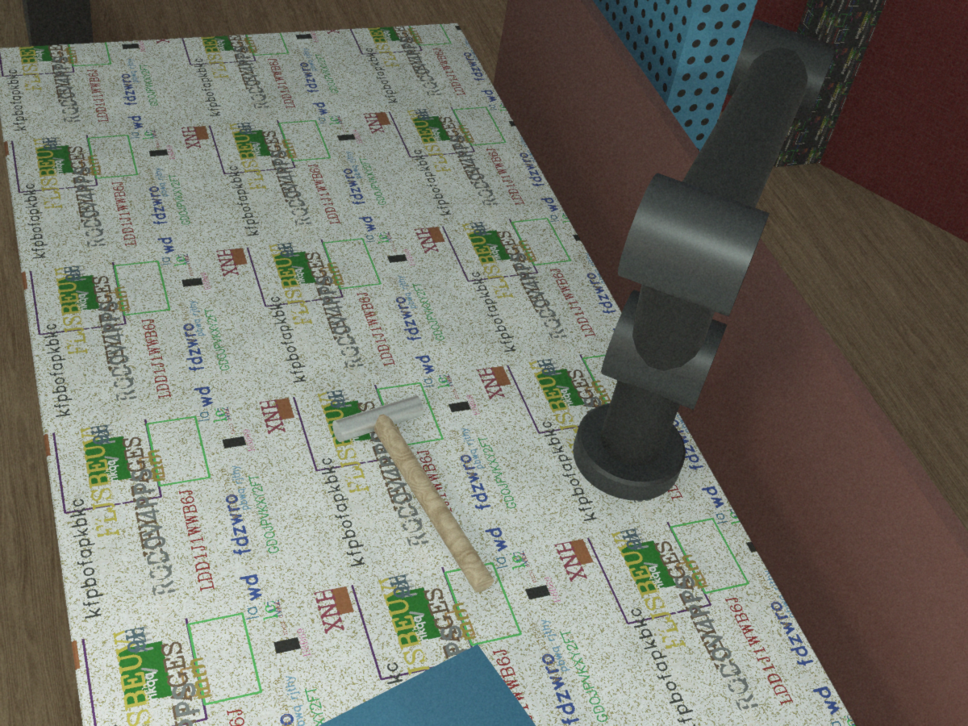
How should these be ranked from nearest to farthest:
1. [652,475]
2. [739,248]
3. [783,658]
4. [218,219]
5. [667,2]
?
[739,248] < [783,658] < [652,475] < [218,219] < [667,2]

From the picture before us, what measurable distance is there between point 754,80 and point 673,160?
0.255 metres

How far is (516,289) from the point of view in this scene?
1.756 m

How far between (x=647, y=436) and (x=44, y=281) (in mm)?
799

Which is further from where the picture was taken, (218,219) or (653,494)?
(218,219)

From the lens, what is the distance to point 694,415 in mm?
1791

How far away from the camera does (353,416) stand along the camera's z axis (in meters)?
1.517

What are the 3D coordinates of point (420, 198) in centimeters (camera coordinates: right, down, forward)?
(-9.3, -24.3, 186.6)

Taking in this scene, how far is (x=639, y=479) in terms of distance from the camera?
4.920 feet

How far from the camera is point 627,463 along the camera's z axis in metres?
1.513

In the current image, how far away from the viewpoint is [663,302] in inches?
48.69

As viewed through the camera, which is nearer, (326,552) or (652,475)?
(326,552)

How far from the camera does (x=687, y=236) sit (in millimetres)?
1143

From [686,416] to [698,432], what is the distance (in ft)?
0.116

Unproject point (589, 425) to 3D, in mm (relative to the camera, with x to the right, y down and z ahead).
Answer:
(129, 76, 1549)

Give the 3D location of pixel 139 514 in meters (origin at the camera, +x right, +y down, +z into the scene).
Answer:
(-0.383, 0.168, 1.407)

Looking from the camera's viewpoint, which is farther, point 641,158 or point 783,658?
point 641,158

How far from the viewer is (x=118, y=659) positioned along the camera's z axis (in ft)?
4.202

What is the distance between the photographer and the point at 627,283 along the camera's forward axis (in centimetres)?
193.5

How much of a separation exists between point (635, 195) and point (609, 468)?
1.730 feet

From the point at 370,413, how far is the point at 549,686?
39.7cm

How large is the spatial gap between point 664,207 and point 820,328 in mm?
430

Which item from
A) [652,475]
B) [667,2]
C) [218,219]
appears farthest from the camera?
[667,2]
